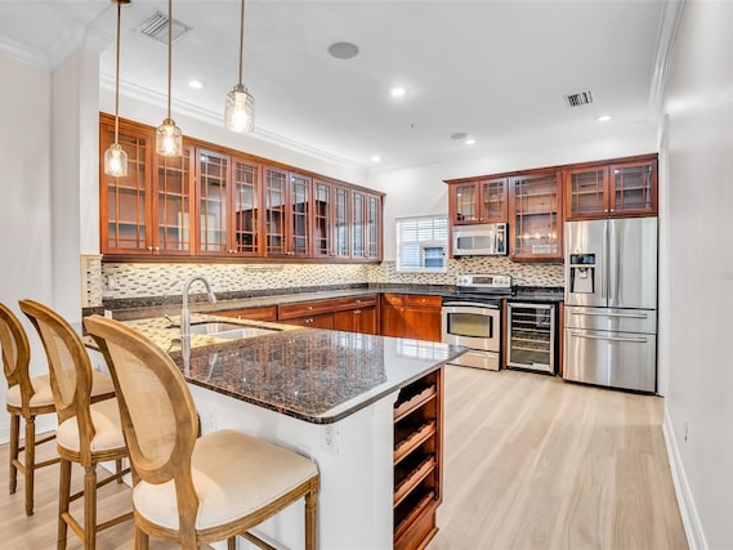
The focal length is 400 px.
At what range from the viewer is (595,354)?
13.9 ft

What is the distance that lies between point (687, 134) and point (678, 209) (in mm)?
527

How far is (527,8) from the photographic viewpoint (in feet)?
8.29

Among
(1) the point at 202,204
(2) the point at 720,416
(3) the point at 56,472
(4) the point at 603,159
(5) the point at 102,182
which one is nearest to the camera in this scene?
(2) the point at 720,416

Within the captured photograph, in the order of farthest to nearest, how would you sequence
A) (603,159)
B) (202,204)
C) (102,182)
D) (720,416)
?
(603,159) > (202,204) > (102,182) > (720,416)

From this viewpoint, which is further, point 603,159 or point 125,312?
point 603,159

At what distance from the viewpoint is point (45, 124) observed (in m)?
3.00

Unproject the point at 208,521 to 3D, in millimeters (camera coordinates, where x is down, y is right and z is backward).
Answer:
(632, -408, -1013)

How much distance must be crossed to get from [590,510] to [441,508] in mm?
771

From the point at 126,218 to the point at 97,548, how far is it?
2.33 metres

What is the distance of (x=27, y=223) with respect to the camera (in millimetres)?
2921

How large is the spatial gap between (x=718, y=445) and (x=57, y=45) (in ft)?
14.4

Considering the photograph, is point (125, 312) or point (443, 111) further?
point (443, 111)

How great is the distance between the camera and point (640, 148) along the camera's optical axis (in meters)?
4.63

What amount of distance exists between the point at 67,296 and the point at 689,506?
398 centimetres

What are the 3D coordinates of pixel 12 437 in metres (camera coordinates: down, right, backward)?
(0.90, -1.97, -2.16)

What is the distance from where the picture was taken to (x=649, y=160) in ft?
13.9

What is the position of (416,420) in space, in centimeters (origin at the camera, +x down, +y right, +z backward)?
(65, 22, -180)

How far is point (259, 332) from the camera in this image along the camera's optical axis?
7.92 ft

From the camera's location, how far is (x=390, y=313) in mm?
5833

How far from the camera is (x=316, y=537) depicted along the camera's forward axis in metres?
1.32

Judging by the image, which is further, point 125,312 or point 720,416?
point 125,312

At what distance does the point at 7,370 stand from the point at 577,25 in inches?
158
